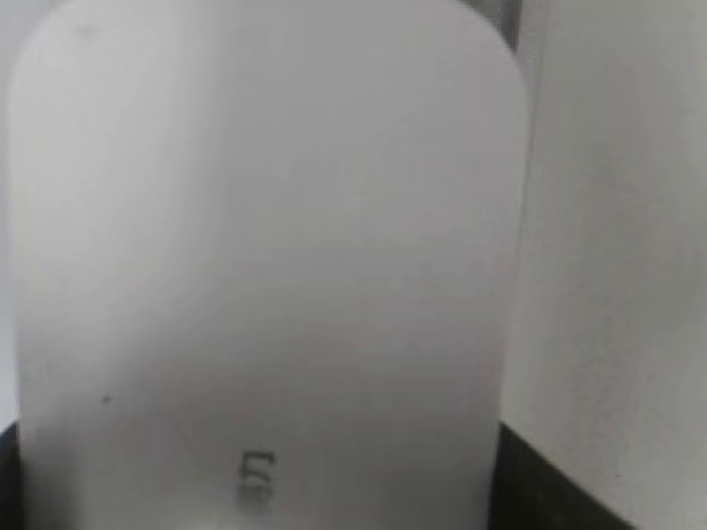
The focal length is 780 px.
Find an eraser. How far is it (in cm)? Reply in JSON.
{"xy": [255, 269], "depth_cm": 9.2}
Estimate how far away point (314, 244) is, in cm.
9.2
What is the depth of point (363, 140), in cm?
9.0
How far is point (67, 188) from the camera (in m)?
0.092
